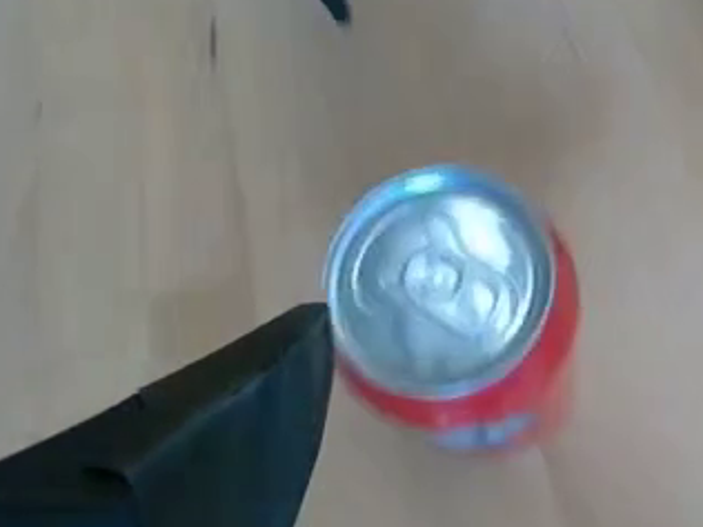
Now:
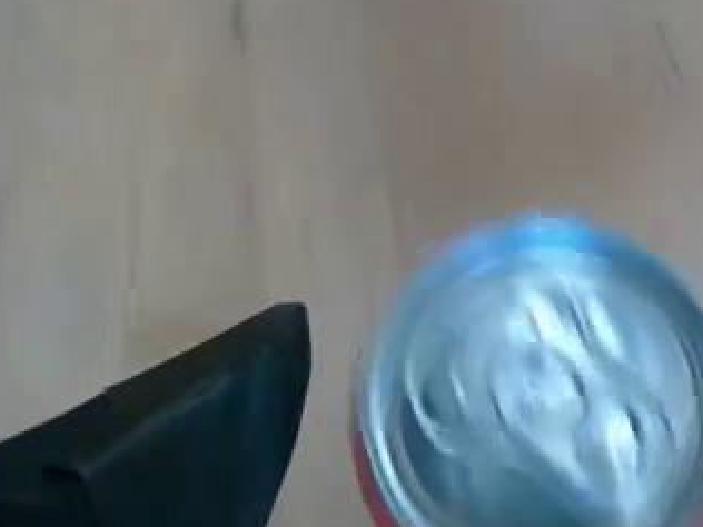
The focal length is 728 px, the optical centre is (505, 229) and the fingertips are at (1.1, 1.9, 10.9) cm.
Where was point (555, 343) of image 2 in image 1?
[441, 247]
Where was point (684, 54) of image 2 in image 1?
[582, 39]
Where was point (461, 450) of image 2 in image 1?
[385, 317]
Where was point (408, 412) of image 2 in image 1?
[351, 301]
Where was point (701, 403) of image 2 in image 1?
[536, 273]
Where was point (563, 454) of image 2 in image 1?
[449, 309]
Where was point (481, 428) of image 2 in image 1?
[396, 302]
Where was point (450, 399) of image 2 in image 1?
[376, 288]
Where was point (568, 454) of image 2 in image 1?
[452, 308]
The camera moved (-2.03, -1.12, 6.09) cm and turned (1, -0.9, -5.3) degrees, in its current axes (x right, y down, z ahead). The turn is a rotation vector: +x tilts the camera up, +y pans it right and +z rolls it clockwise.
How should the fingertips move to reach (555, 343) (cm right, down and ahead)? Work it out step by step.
Same point in image 1: (441, 247)
Lens distortion: small
Without the rotation = (441, 247) rotated by (-1, 0.9, 5.3) degrees = (450, 254)
Parallax in x = 450 - 555 = -105 px
Pixels from centre = 450 - 505 = -55 px
Depth = (focal length * move right - pixels from centre * move ahead) / parallax = (728 * (-2.03) - (-55) * 6.09) / (-105) = (-1477.84 - (-334.95)) / (-105) = -1142.89 / (-105) = 10.9 cm
Right of the camera = (x - centre x) * depth / focal length = (555 - 505) * 10.9 / 728 = 0.7 cm
Down from the camera = (y - centre y) * depth / focal length = (343 - 229) * 10.9 / 728 = 1.7 cm
From the fingertips = (right, down, depth) - fingertips = (0.7, 1.7, 10.9) - (1.1, 1.9, 10.9) = (-0.4, -0.2, 0.0) cm
Would closing now pinch that exact spot? yes
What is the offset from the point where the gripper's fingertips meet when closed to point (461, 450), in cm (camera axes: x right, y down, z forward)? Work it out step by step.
Same point in image 1: (385, 317)
Lens distortion: small
Without the rotation = (385, 317) rotated by (-1, 0.9, 5.3) degrees = (388, 319)
Parallax in y = 319 - 450 = -131 px
Pixels from centre = 319 - 229 = 90 px
Depth = (focal length * move down - pixels from centre * move ahead) / parallax = (728 * (-1.12) - 90 * 6.09) / (-131) = (-815.36 - 548.1) / (-131) = -1363.46 / (-131) = 10.4 cm
Right of the camera = (x - centre x) * depth / focal length = (461 - 505) * 10.4 / 728 = -0.6 cm
Down from the camera = (y - centre y) * depth / focal length = (450 - 229) * 10.4 / 728 = 3.2 cm
From the fingertips = (right, down, depth) - fingertips = (-0.6, 3.2, 10.4) - (1.1, 1.9, 10.9) = (-1.7, 1.3, -0.5) cm
Would closing now pinch that exact spot? maybe
